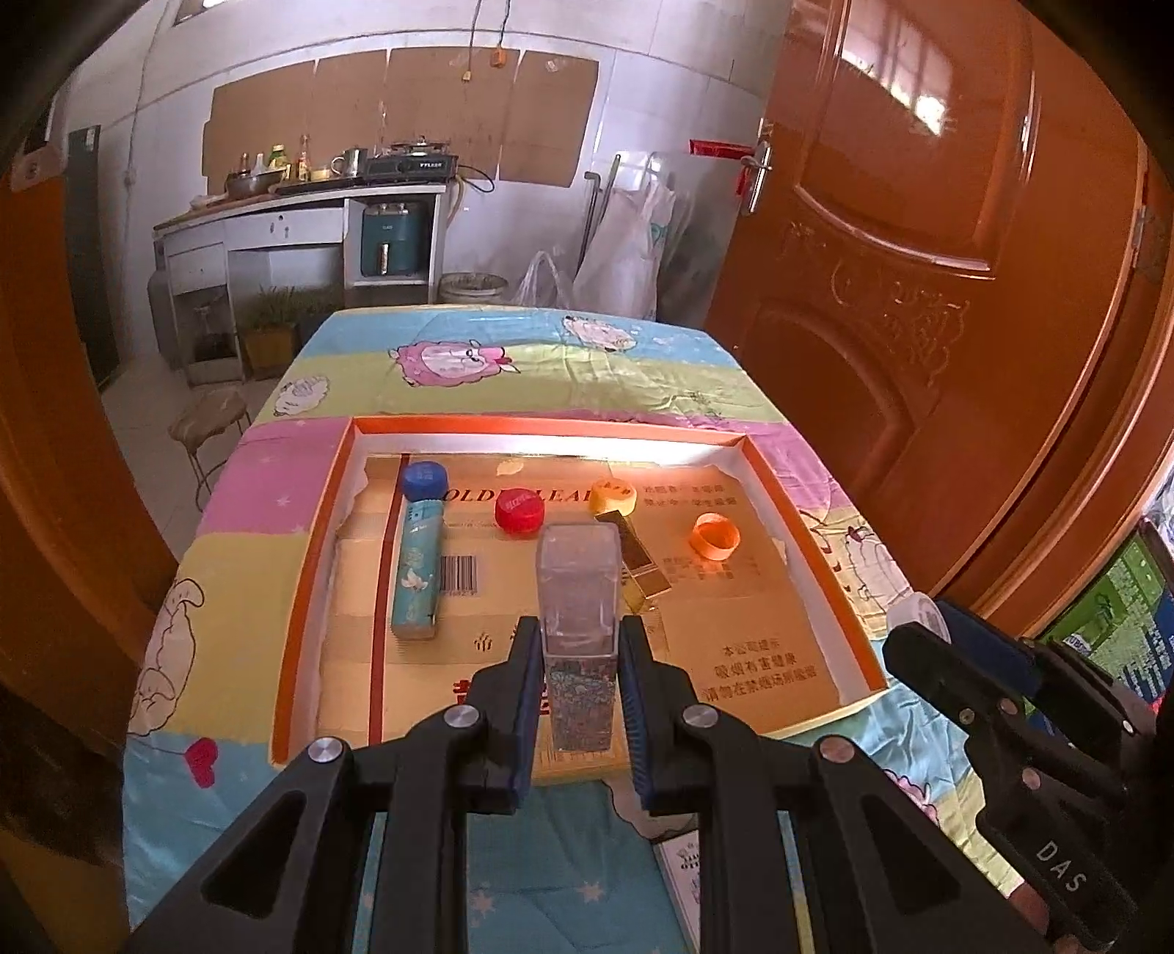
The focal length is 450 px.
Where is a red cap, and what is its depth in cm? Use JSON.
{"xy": [519, 511], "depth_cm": 26.2}
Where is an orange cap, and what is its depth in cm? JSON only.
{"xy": [715, 538], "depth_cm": 28.6}
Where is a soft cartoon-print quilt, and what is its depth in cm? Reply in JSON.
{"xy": [560, 875], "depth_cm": 14.1}
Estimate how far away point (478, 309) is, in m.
0.534
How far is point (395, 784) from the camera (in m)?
0.060
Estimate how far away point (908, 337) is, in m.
0.497
